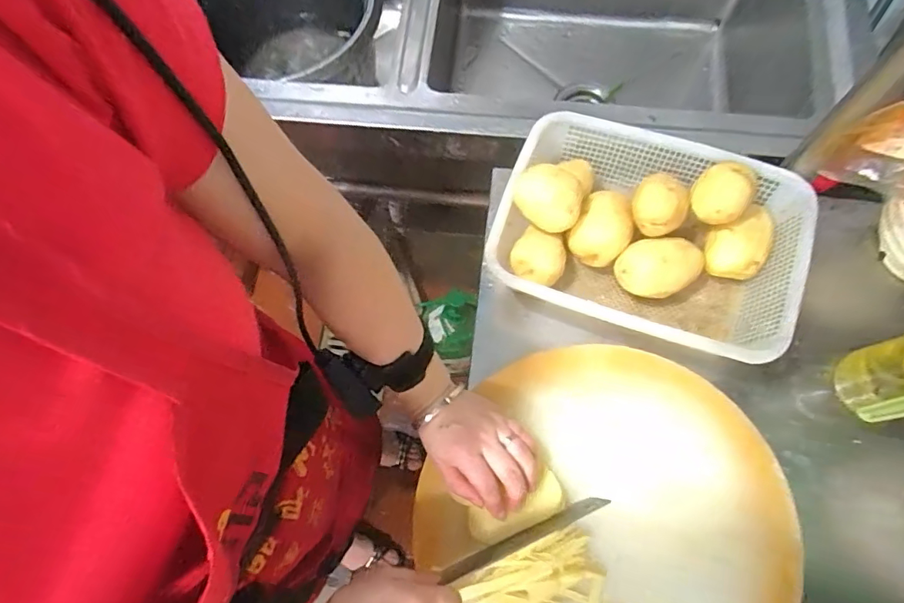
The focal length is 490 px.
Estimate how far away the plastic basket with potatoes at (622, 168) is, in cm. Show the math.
Opposite edges: (504, 187), (808, 277)
Real size ≈ 33.6 cm
Size in pixels = √((808 - 504)² + (277 - 187)²) = 317 px
Depth = focal length × real size / size in pixels = 490 × 33.6 / 317 = 51.9 cm
